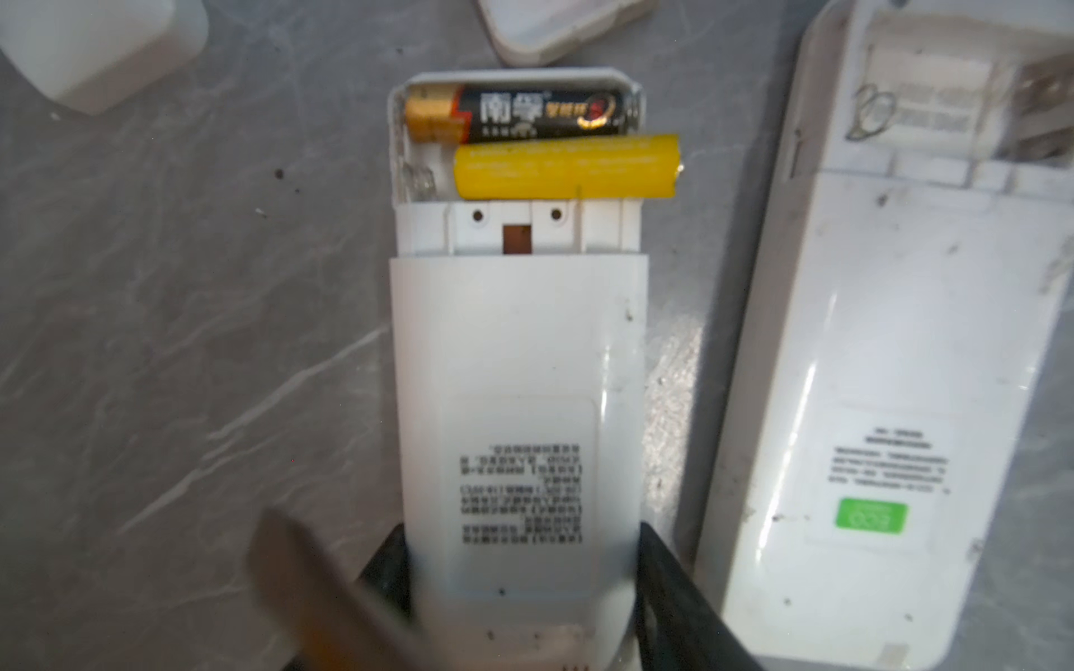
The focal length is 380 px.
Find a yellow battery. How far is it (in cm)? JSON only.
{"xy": [628, 166], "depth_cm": 6.9}
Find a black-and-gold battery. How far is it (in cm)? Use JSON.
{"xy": [453, 113], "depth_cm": 7.3}
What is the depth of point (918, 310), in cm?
7.6
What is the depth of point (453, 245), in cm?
7.6
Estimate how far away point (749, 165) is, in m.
0.09
